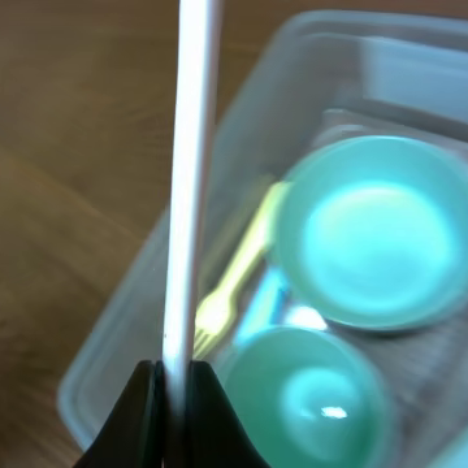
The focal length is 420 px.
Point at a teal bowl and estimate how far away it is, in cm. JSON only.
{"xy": [381, 228], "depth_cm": 28.9}
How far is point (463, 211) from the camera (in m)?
0.24
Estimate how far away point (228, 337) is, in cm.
33.6
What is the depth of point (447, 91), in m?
0.26
